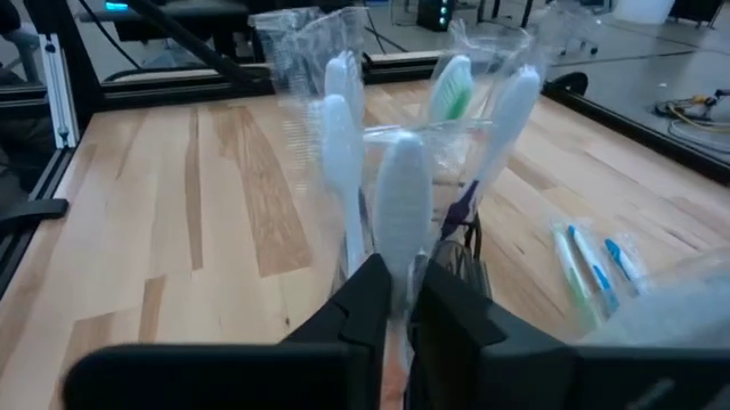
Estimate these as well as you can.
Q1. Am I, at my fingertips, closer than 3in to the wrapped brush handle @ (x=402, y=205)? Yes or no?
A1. yes

